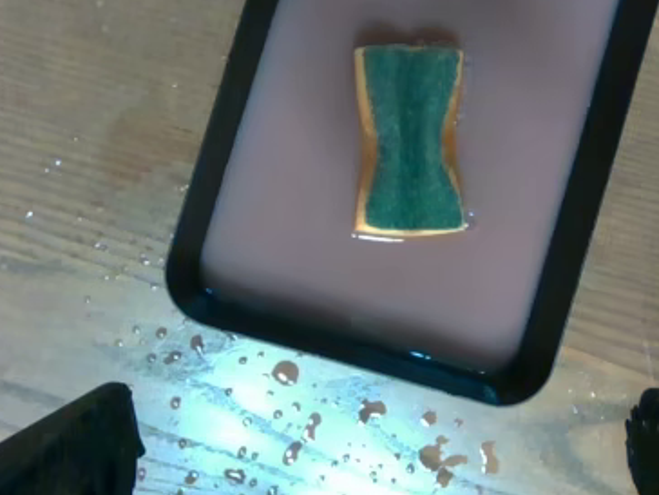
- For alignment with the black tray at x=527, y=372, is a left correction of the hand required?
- No.
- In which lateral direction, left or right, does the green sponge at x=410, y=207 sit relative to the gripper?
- Right.
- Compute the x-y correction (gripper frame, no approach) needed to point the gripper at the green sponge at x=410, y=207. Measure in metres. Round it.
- Right 0.01 metres and down 0.05 metres.
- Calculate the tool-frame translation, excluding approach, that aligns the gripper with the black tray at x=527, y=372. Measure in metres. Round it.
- Right 0.08 metres and down 0.14 metres.
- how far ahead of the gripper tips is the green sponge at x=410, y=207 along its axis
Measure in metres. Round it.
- ~0.19 metres.
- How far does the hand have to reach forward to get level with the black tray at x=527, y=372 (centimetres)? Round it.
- ~17 centimetres.
